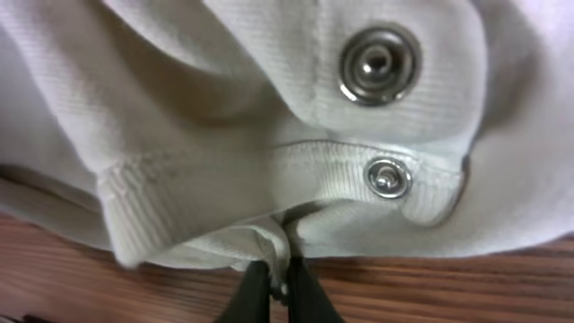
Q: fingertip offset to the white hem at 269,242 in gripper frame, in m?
0.005 to the left, then 0.008 up, then 0.002 forward
